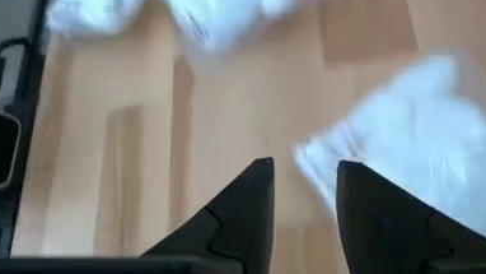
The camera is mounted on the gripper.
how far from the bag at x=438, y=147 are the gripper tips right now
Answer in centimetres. About 7cm.
